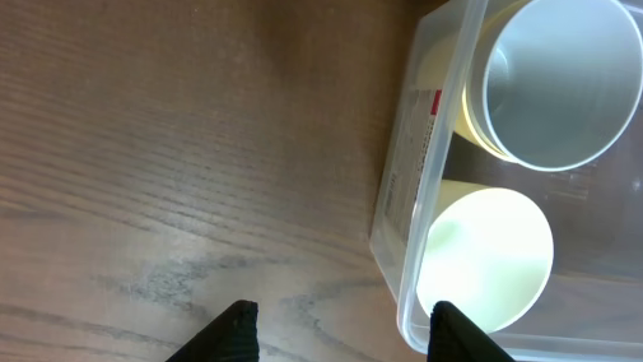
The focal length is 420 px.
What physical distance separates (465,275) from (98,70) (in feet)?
0.751

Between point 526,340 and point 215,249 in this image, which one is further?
point 526,340

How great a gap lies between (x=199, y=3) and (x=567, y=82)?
205 mm

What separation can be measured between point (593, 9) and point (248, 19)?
177 mm

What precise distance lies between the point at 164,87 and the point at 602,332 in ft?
1.295

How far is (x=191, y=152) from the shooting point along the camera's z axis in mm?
256

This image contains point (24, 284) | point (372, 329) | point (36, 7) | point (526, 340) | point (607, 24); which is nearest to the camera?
point (607, 24)

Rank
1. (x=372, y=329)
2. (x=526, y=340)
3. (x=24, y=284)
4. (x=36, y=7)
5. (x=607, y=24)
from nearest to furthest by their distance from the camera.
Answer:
(x=607, y=24) < (x=36, y=7) < (x=24, y=284) < (x=372, y=329) < (x=526, y=340)

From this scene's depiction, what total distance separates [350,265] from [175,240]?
118 mm

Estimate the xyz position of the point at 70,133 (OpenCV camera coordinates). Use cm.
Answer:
(-14.4, -2.8, 24.2)

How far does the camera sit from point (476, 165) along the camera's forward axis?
0.289 m

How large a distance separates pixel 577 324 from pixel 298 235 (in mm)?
252

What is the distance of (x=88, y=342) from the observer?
0.271m

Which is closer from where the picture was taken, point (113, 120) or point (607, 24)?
point (607, 24)

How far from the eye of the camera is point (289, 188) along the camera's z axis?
0.889 feet

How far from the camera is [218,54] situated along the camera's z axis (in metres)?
0.246

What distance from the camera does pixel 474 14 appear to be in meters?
0.166

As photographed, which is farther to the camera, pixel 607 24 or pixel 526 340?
pixel 526 340

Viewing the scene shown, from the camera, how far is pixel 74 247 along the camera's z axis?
257 mm

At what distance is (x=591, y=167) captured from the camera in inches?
12.07

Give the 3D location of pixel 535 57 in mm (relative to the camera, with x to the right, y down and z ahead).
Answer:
(116, -67, 220)

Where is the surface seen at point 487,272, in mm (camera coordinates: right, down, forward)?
(84, 46, 206)

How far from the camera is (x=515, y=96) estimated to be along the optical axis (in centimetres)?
23.7
